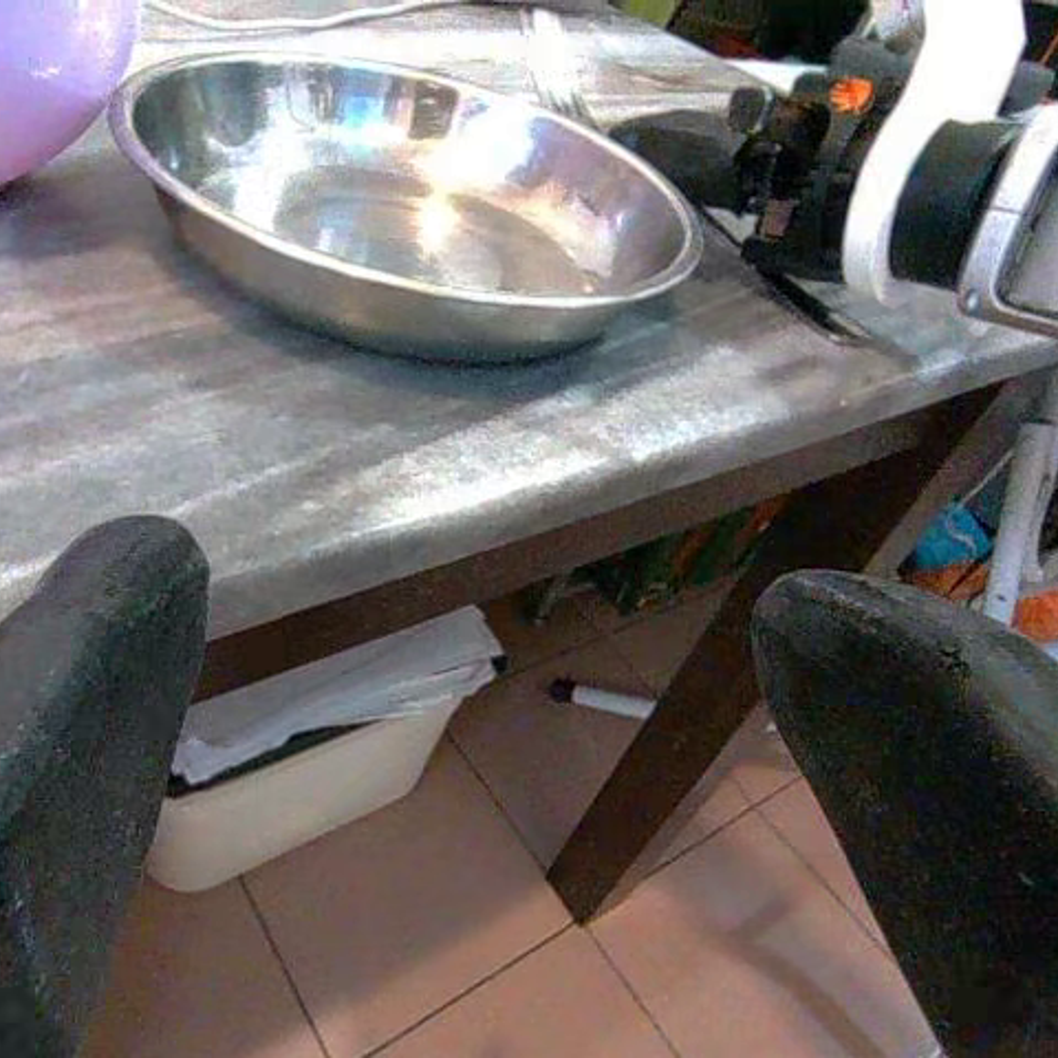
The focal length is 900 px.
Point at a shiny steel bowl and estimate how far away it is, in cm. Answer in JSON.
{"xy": [419, 214], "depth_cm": 27.9}
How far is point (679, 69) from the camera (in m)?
0.53
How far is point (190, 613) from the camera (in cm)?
9.3
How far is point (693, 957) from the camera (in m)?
0.89
